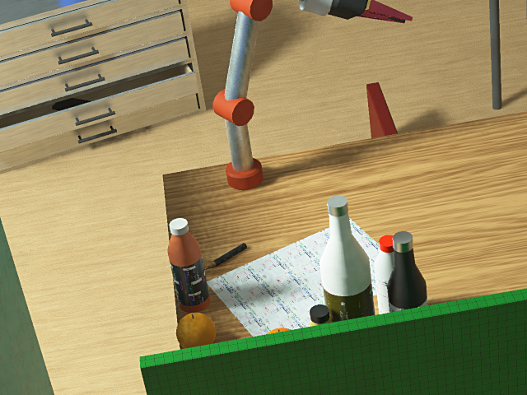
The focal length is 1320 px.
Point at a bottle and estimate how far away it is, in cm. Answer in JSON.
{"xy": [187, 268], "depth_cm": 219.9}
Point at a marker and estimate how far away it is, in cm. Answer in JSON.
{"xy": [227, 256], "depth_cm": 235.4}
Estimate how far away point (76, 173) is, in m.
4.000
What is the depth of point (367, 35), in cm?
445.0
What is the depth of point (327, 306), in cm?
204.7
